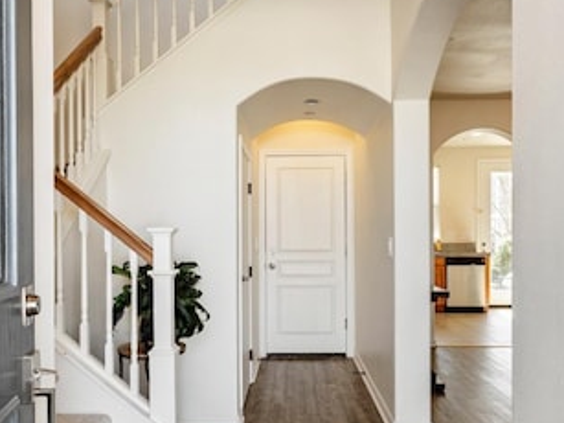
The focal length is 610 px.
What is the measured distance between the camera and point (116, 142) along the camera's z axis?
3951 mm

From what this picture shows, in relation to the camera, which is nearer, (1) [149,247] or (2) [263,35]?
(1) [149,247]

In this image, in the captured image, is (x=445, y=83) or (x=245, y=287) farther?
(x=445, y=83)

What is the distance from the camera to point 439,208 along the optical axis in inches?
397

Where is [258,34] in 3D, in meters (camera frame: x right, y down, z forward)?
(-0.15, -1.11, 3.94)

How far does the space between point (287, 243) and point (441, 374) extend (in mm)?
1917

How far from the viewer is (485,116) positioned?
21.3 feet

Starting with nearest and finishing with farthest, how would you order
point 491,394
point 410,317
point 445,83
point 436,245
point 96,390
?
point 96,390
point 410,317
point 491,394
point 445,83
point 436,245

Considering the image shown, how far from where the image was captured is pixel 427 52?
10.7 feet

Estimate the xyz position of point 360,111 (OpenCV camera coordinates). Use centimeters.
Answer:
(58, -74, 460)

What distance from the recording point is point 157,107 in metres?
3.96

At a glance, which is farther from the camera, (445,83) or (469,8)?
(445,83)

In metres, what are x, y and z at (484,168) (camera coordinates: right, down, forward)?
(3.28, -0.69, 10.04)

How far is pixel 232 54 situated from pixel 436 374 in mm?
3163

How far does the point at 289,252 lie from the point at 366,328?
126 centimetres

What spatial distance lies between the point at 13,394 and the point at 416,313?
312cm

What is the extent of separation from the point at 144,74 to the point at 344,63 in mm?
1274

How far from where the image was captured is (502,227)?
10.1 m

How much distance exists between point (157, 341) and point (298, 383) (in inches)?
98.3

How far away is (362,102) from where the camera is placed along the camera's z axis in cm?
432

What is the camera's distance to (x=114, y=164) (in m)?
3.95

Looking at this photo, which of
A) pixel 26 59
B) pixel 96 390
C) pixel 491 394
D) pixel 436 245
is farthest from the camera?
pixel 436 245

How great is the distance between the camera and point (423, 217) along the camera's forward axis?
3.76m
